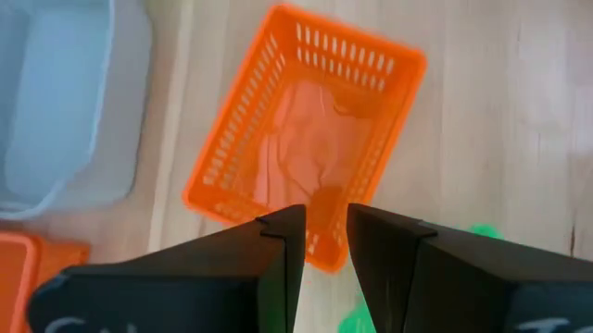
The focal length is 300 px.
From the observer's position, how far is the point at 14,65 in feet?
0.881

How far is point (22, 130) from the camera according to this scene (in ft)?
0.900

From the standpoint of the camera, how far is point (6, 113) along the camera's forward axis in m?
0.262

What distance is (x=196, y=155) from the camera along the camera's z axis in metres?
0.263

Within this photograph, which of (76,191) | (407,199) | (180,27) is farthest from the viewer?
(180,27)

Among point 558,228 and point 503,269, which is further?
point 558,228

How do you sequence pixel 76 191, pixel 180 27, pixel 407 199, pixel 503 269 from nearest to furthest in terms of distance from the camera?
pixel 503 269 → pixel 76 191 → pixel 407 199 → pixel 180 27

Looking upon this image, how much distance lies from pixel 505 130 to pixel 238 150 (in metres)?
0.213

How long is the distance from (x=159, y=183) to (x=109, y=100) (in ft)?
0.269

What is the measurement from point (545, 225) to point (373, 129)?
145 mm

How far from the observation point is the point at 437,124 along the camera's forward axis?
0.795 ft

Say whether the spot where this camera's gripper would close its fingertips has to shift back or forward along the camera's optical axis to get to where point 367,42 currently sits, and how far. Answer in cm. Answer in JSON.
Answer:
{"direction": "forward", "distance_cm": 9.0}

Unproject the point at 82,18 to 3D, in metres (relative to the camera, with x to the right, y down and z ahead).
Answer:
(-0.211, -0.147, 0.289)

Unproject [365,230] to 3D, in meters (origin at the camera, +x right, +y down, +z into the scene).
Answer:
(0.020, 0.018, 0.090)

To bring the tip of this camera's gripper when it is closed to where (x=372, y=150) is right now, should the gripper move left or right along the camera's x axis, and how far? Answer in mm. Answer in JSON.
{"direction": "right", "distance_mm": 46}

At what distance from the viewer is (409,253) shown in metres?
0.066

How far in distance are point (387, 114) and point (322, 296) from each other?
0.487ft

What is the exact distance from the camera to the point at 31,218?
268mm

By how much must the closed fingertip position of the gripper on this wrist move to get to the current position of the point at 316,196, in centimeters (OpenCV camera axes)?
(0.4, 0.3, 13.3)

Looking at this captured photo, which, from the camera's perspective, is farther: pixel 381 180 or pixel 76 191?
pixel 381 180

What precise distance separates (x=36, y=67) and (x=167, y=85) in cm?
12.8

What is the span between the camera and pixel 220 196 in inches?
9.15

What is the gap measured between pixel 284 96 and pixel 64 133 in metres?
0.211

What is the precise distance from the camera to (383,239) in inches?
3.07

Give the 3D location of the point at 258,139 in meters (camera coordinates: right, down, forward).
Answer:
(-0.034, -0.026, 0.255)

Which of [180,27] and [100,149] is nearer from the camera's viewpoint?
[100,149]

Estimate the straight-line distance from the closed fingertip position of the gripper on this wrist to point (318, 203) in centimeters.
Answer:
13.2
